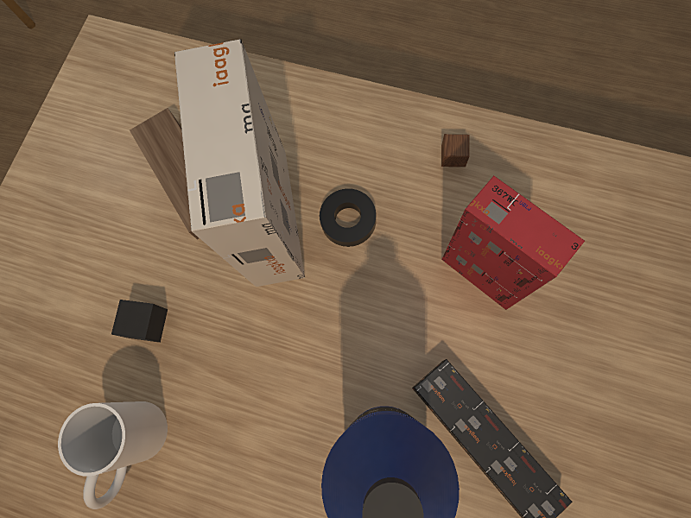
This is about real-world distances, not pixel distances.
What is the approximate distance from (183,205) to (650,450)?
58.7 centimetres

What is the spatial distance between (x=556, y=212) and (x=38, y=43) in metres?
1.825

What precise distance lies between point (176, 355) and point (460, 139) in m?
0.424

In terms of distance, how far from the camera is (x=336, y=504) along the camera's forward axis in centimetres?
30.0

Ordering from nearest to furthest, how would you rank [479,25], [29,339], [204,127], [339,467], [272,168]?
[339,467]
[204,127]
[272,168]
[29,339]
[479,25]

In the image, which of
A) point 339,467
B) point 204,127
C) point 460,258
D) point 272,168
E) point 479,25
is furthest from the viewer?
point 479,25

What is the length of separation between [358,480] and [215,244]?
0.776 feet

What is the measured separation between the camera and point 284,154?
2.059ft

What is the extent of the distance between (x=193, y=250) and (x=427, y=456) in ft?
1.366

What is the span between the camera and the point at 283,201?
52.7 centimetres

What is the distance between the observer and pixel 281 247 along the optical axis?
47.1 cm

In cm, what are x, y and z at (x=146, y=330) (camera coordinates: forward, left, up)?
(55.4, 22.1, -7.9)

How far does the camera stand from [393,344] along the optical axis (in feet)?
1.876

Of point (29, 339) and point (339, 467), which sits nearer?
point (339, 467)

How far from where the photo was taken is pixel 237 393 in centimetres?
56.9

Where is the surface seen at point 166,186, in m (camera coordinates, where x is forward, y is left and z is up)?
(0.611, 0.219, 0.088)

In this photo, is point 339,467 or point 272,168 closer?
point 339,467

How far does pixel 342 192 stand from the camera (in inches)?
23.79

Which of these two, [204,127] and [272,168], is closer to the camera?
[204,127]

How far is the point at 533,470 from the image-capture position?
0.494 meters

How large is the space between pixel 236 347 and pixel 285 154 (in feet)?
0.812

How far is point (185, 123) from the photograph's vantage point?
0.418 metres

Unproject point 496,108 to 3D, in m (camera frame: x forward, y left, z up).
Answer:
(1.518, -0.458, 0.458)
